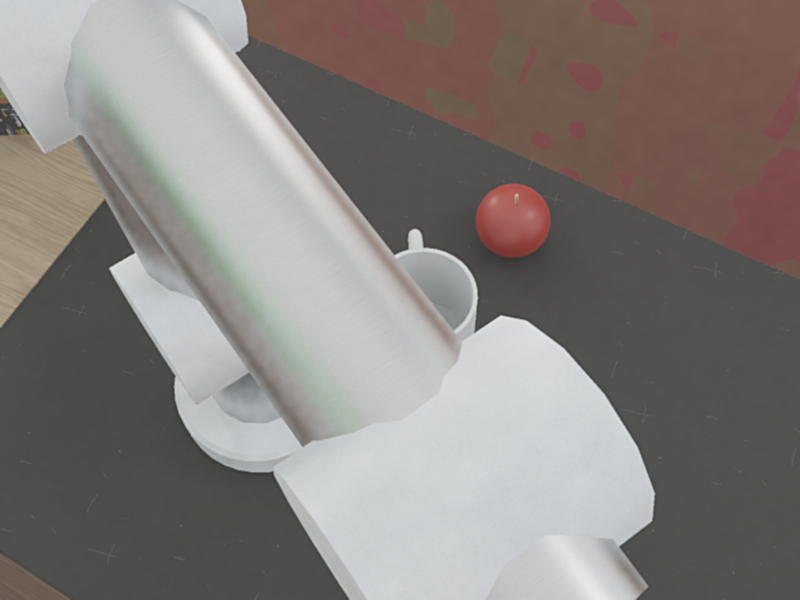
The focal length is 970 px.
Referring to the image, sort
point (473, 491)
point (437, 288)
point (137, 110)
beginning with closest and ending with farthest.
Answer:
1. point (473, 491)
2. point (137, 110)
3. point (437, 288)

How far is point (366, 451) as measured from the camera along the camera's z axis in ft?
1.186

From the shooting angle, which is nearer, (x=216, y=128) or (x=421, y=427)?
(x=421, y=427)

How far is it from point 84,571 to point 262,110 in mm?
464

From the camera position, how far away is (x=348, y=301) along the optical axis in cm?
38.5

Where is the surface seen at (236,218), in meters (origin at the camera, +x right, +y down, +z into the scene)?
(-0.067, -0.034, 0.398)

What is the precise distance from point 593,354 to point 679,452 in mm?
106

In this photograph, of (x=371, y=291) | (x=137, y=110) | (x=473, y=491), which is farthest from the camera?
(x=137, y=110)

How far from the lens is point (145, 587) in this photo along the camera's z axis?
73.2cm

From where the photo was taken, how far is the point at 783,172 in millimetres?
1197

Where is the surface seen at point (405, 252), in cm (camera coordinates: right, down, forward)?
(0.4, -3.7, 76.0)

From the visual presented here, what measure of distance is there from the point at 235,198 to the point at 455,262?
1.226 ft

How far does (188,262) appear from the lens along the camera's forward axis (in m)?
0.412

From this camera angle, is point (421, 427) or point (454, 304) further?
point (454, 304)

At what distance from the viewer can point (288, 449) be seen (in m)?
0.745

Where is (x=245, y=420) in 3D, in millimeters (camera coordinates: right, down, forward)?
(-120, 94, 750)

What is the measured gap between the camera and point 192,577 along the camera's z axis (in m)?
0.734

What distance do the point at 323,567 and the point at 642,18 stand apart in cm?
73.6

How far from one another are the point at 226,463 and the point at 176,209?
396 mm

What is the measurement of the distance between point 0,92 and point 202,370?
43.5 cm

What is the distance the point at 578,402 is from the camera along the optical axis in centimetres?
36.2

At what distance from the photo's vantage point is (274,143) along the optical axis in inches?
16.38
